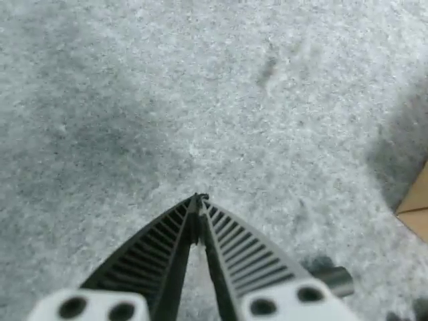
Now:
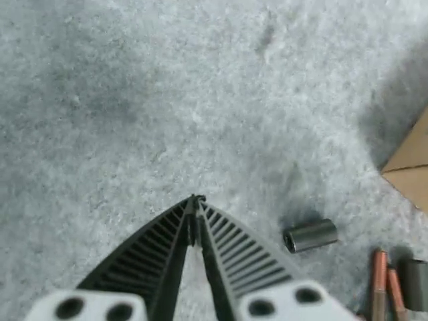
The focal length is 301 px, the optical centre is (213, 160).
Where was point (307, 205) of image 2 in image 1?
[317, 250]
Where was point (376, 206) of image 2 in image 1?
[393, 251]
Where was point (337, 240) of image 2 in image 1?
[353, 291]
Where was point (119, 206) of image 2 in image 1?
[102, 251]
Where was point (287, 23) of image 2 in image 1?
[289, 56]
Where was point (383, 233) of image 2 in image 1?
[404, 284]
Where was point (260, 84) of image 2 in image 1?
[261, 116]
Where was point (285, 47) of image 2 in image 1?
[287, 80]
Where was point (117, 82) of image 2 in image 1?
[108, 111]
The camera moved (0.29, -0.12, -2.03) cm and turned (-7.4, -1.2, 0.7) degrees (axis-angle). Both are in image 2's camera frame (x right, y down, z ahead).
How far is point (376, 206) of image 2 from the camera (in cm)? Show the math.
Match in image 1: (393, 251)
Lens distortion: small
With the camera's turn undone = (393, 251) rotated by (7.4, 1.2, -0.7) degrees = (397, 209)
Parallax in x = 397 - 376 = 21 px
Pixels from centre = 397 - 213 = 184 px
Depth = (focal length * move right - pixels from centre * move ahead) / parallax = (301 * 0.29 - 184 * (-2.03)) / 21 = (87.29 - (-373.52)) / 21 = 460.81 / 21 = 21.9 cm
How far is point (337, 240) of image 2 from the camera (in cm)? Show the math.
Match in image 1: (353, 291)
Lens distortion: small
With the camera's turn undone = (353, 291) rotated by (7.4, 1.2, -0.7) degrees = (355, 246)
Parallax in x = 355 - 337 = 18 px
Pixels from centre = 355 - 213 = 142 px
Depth = (focal length * move right - pixels from centre * move ahead) / parallax = (301 * 0.29 - 142 * (-2.03)) / 18 = (87.29 - (-288.26)) / 18 = 375.55 / 18 = 20.9 cm
